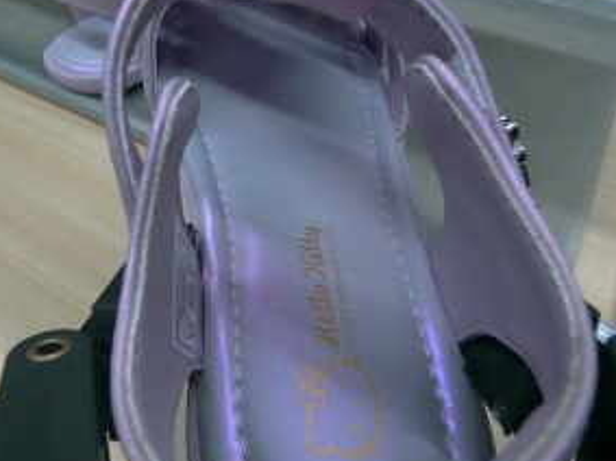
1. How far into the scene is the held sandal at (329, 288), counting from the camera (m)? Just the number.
0.093
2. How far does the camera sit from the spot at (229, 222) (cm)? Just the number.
9.8
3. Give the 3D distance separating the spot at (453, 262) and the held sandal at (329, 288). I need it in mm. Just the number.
23
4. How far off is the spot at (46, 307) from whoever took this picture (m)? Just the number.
0.175
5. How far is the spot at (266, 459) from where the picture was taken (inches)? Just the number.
3.1
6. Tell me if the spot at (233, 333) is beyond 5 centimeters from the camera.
Yes
